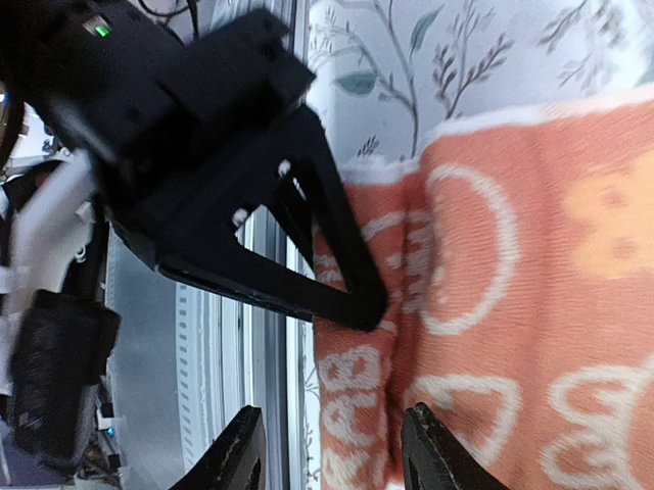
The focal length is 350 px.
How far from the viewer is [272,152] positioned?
100 mm

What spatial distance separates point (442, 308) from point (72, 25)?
0.151 m

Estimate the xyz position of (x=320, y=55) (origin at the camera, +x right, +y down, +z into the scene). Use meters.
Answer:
(-0.005, -0.115, 0.193)

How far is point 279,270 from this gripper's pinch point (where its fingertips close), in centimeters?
4.7

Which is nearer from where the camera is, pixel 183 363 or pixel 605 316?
pixel 605 316

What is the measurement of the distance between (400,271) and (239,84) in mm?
86

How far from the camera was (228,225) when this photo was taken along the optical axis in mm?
92

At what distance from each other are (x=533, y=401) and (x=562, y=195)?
6.2 centimetres

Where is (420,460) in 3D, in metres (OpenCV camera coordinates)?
(0.025, 0.058, 0.078)

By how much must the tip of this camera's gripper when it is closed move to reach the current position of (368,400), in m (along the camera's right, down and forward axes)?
(0.012, 0.001, 0.016)

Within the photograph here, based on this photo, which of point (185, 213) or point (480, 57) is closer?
point (185, 213)

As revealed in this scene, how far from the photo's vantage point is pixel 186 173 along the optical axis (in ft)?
0.286

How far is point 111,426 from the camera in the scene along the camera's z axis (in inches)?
21.20

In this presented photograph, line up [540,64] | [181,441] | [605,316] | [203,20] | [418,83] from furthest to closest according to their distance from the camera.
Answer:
[203,20], [181,441], [418,83], [540,64], [605,316]

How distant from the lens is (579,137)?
84 millimetres

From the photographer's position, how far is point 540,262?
0.089 meters

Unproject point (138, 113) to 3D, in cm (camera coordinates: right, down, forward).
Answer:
(-4.1, -2.8, 6.3)

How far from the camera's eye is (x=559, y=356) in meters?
0.081

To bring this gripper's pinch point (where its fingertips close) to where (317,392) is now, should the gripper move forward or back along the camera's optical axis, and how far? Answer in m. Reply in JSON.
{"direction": "forward", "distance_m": 0.071}

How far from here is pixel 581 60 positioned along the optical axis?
90mm

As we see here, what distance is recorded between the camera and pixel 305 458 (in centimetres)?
16.4

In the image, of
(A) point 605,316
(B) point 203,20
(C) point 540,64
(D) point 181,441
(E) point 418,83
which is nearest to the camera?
(A) point 605,316

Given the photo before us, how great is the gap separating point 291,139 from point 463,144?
5.5 centimetres

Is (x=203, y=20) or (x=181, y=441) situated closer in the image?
(x=181, y=441)

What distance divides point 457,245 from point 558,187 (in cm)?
3.7

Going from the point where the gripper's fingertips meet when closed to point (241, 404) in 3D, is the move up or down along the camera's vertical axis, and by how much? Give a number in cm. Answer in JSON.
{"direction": "down", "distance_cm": 5.6}
